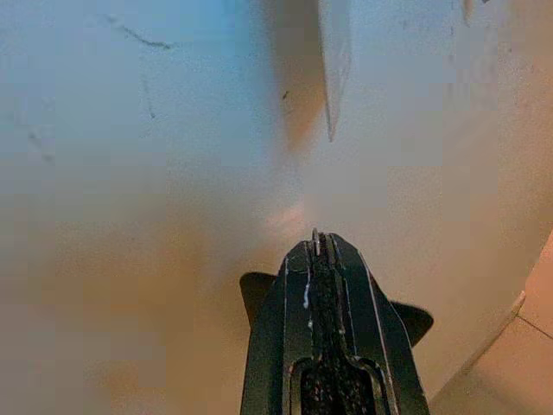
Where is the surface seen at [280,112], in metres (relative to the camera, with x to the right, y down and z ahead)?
(0.000, -0.030, 0.112)

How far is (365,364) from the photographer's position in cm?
6.5

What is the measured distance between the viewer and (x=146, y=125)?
3.50 inches

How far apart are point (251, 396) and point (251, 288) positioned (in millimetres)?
41

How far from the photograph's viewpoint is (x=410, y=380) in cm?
6.2

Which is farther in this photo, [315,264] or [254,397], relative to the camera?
[315,264]

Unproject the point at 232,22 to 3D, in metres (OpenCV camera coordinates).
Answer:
(-0.012, -0.048, 0.091)

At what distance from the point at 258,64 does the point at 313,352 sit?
7.7 cm

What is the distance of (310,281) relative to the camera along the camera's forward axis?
0.268 feet

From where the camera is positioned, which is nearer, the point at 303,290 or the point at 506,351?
the point at 303,290

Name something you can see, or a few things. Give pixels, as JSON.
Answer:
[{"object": "card sleeve", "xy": [336, 51]}]

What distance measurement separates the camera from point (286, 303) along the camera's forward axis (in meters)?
0.08

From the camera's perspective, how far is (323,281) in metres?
0.08

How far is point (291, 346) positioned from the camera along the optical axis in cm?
6.9

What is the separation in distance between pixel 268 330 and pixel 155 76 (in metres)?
0.07

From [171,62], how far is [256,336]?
0.07m

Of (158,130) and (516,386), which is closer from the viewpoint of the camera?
(158,130)

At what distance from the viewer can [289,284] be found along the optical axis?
81mm
